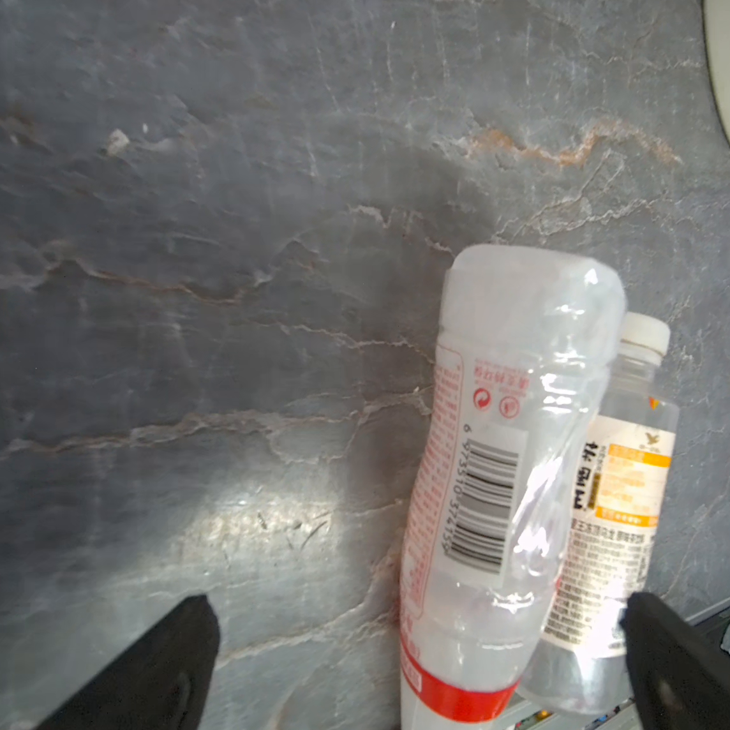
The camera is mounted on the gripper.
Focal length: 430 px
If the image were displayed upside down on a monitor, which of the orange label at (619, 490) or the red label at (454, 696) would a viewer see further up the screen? the red label
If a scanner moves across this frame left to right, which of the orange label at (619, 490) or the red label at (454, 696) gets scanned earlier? the red label
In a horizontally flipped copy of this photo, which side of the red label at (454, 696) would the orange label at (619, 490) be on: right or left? left
